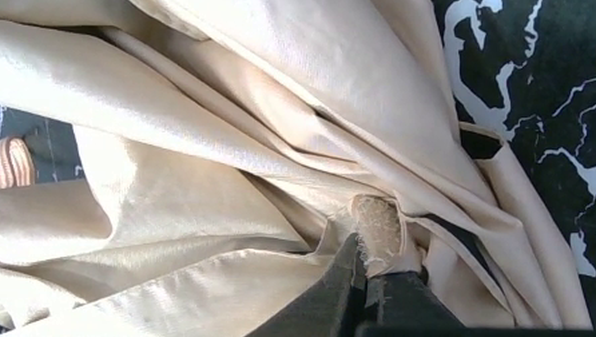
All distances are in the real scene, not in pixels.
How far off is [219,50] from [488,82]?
0.195 feet

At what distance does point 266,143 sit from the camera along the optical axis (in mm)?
137

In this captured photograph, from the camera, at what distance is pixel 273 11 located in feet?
0.372

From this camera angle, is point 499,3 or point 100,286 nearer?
point 499,3

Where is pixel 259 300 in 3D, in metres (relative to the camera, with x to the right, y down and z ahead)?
(-0.009, 0.032, 0.146)

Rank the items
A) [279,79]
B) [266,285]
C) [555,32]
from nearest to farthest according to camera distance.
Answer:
[555,32]
[279,79]
[266,285]

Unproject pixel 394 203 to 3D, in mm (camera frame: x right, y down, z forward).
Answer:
(22, 8, 130)

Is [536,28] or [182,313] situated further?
[182,313]

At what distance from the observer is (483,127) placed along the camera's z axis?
0.120m

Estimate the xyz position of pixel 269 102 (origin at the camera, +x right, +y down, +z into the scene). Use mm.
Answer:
(-6, -15, 131)

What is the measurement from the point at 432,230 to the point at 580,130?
0.038 m

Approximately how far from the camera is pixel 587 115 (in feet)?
0.342

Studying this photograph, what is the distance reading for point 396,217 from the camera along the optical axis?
130 mm

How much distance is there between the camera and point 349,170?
0.129 m

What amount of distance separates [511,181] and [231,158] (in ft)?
0.205

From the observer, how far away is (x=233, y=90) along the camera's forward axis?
137 millimetres

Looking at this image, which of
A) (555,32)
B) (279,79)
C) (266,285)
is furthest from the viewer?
(266,285)

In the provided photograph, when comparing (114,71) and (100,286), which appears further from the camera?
(100,286)

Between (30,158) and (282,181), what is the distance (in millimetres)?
158

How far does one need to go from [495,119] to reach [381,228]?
35mm

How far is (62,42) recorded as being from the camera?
0.436 ft

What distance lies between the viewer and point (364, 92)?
0.381 feet

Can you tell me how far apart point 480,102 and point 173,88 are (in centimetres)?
6.9
